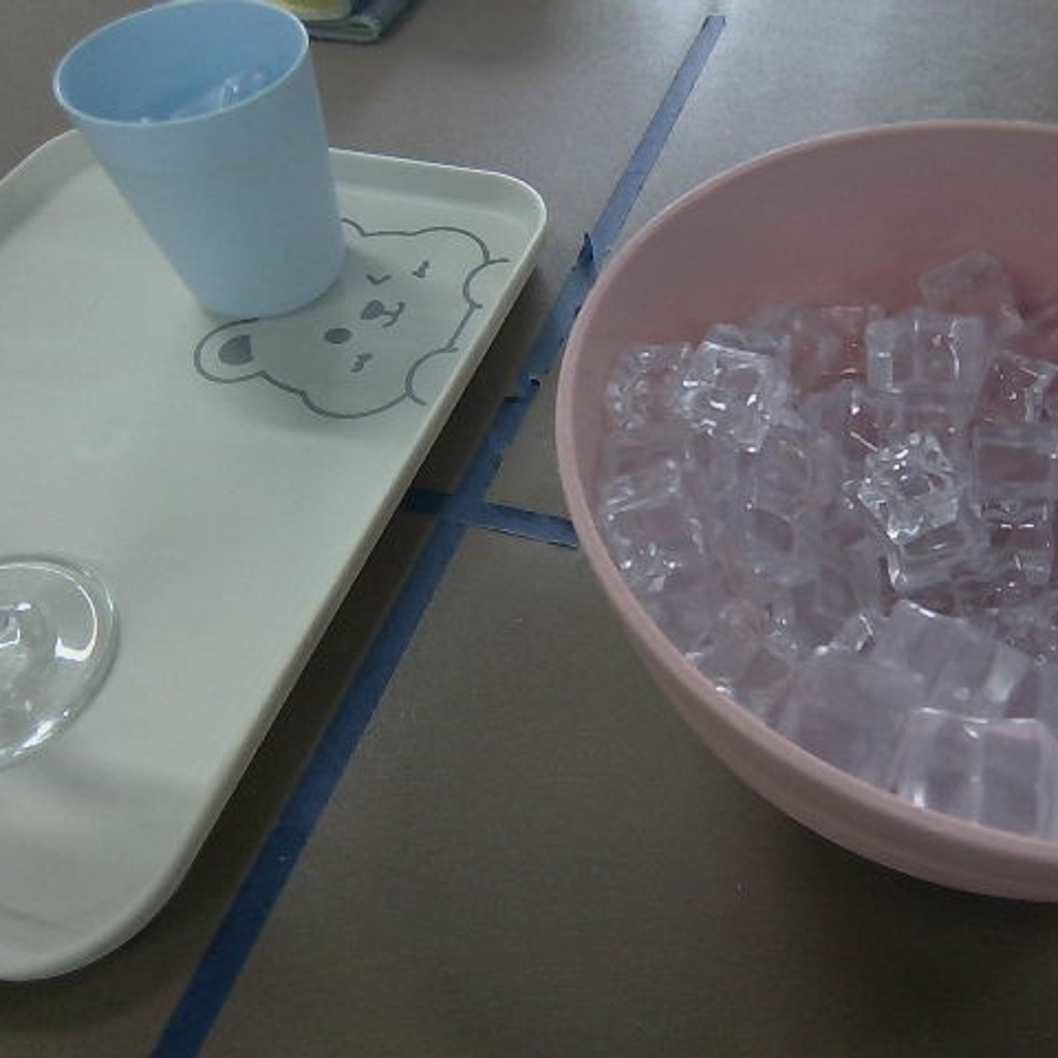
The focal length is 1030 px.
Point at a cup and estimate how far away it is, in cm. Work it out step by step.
Location: (192, 98)
Endpoints: (136, 211), (316, 89)
Span in pixels = sqrt((316 - 136)^2 + (211 - 89)^2) = 217 px
Physical span: about 7.0 cm
Distance = focal length * physical span / span in pixels = 1030 * 7.0 / 217 = 33.2 cm
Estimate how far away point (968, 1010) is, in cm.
22.8
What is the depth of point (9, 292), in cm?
38.0
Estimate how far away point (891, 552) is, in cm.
24.8
